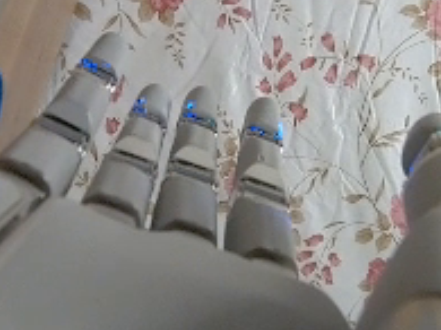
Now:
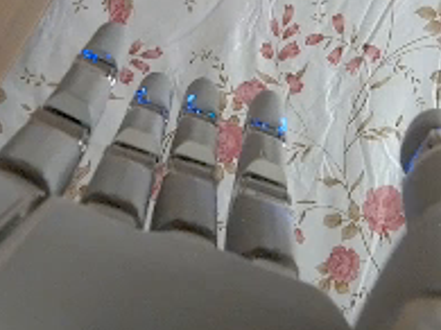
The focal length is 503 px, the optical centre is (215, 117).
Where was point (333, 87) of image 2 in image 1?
[336, 105]
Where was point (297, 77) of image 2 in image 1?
[299, 104]
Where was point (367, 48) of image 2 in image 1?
[361, 59]
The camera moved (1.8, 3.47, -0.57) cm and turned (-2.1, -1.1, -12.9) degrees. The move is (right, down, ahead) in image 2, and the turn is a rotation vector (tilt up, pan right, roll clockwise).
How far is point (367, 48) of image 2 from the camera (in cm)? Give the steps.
In image 1: (361, 59)
Lens distortion: small, but non-square pixels can throw off triangulation
Estimated depth ≈ 64.1 cm
